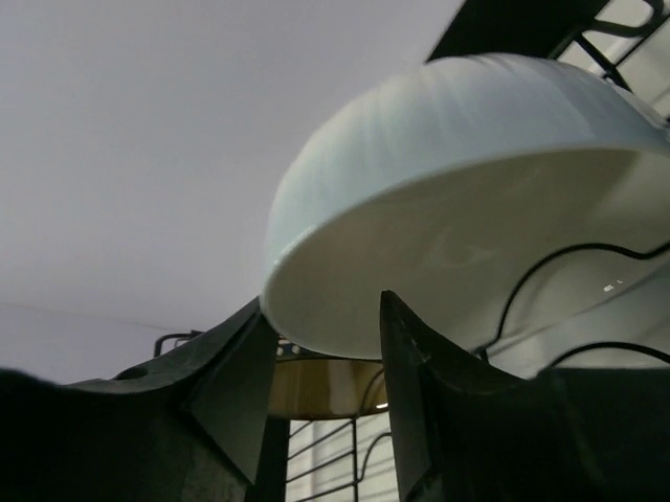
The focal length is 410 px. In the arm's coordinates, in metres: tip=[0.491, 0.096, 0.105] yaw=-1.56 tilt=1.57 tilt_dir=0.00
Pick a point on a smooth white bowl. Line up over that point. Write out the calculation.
Smooth white bowl: at (408, 224)
Going straight down, the gripper lands at: (328, 299)
Gap right in the image ≈ 0.024 m
Gap up in the image ≈ 0.025 m
Image right, in the arm's axes = (cos(yaw), sin(yaw)) = (cos(-1.56), sin(-1.56)) = (0.011, -1.000)
Image up, in the arm's axes = (-sin(yaw), cos(yaw)) = (1.000, 0.011)
Move = gap right · image right + gap up · image up = 0.024 · (0.011, -1.000) + 0.025 · (1.000, 0.011) = (0.025, -0.024) m
Goal = tip + move = (0.491, 0.096) + (0.025, -0.024) = (0.516, 0.072) m
Length of the move = √(0.025² + (-0.024)²) = 0.035 m
Lined up before the move (within 0.02 m)? 0.035 ≥ 0.02, so no
